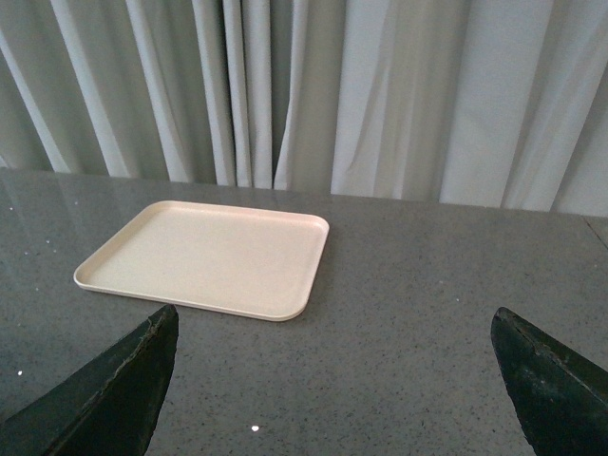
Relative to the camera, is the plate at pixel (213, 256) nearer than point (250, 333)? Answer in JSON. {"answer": false}
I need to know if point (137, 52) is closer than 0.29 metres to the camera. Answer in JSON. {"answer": false}
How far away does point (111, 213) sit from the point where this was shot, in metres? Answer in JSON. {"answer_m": 0.649}
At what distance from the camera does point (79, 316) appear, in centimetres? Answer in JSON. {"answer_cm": 43.5}
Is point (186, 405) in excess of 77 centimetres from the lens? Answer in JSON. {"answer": false}
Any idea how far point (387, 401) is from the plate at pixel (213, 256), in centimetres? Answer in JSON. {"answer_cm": 30.6}
